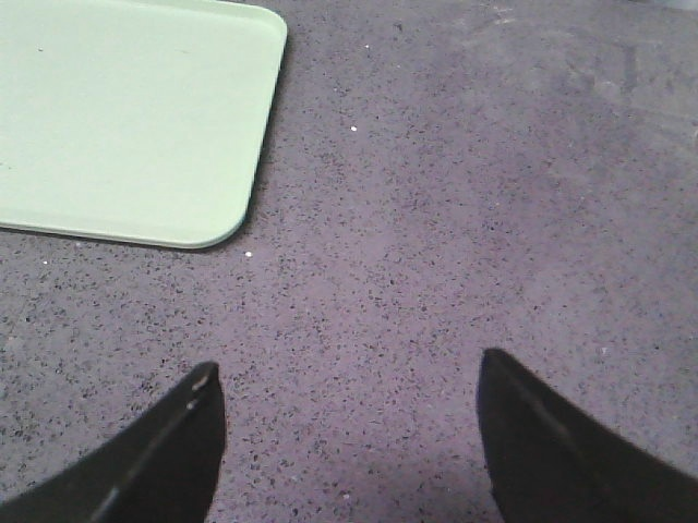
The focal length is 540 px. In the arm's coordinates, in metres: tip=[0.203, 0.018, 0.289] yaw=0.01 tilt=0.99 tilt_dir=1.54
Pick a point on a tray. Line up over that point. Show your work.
Tray: pixel (136, 100)
Spot straight below the gripper: below the picture
Gap right in the picture ≈ -0.157 m
Gap up in the picture ≈ 0.300 m
Picture right, in the arm's axes = (cos(yaw), sin(yaw)) = (cos(0.01), sin(0.01)) = (1.000, 0.010)
Picture up, in the arm's axes = (-sin(yaw), cos(yaw)) = (-0.010, 1.000)
Move = gap right · picture right + gap up · picture up = -0.157 · (1.000, 0.010) + 0.300 · (-0.010, 1.000) = (-0.160, 0.298) m
Goal = tip + move = (0.203, 0.018) + (-0.160, 0.298) = (0.043, 0.316) m
Length of the move = √((-0.160)² + 0.298²) = 0.338 m
Lined up before moving (within 0.02 m)? 0.338 ≥ 0.02, so no
